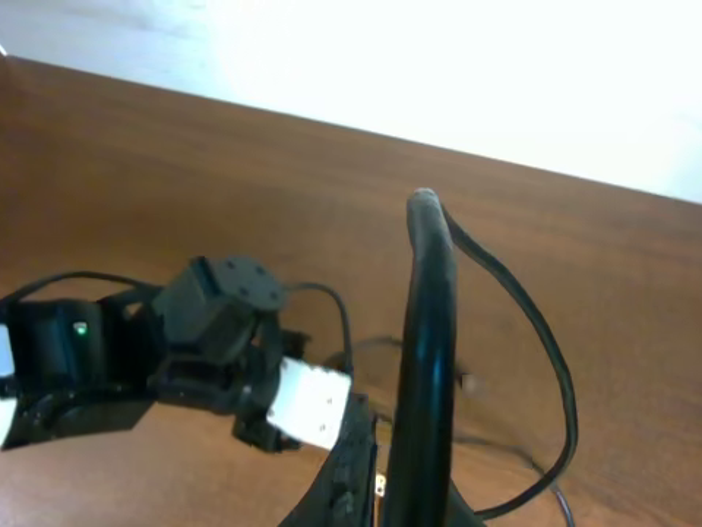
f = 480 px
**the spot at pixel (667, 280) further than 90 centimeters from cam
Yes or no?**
No

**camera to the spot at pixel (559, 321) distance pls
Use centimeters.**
55.1 centimeters

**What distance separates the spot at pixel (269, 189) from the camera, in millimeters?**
718 millimeters

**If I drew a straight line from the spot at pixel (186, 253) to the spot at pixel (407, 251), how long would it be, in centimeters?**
30.3 centimeters

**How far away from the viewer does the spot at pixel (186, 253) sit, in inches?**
26.4 inches

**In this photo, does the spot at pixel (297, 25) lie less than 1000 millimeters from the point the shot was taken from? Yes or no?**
Yes

